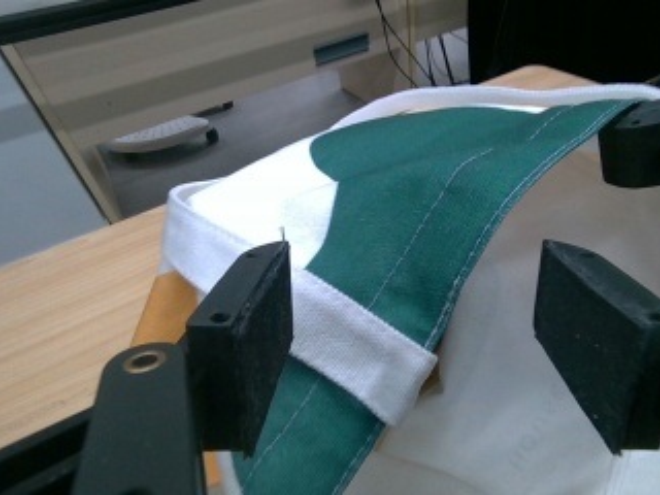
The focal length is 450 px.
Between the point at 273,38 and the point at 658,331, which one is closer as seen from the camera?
the point at 658,331

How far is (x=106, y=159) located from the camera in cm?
198.5

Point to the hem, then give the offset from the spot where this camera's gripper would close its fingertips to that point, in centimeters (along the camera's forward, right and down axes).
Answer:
(345, 331), offset (2.8, -1.5, 1.8)

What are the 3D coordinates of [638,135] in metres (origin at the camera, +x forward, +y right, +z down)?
(0.132, 0.097, -0.036)

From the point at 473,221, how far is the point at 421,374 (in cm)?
4.9

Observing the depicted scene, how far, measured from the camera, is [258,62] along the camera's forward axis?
1.448 meters

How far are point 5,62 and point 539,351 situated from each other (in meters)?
1.375

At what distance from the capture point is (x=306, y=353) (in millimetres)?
143

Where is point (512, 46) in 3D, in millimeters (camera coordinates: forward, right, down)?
(1393, 590, -651)

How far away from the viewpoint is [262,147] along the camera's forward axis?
1869mm

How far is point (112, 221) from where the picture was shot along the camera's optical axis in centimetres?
147.5

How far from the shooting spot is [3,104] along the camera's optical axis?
3.923ft

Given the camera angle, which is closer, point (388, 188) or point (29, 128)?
point (388, 188)

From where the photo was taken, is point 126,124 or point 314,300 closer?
point 314,300

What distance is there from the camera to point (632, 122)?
5.32 inches

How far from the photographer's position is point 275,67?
1.480 m

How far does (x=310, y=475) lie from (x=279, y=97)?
7.391 feet

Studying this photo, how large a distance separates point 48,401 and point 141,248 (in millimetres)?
166
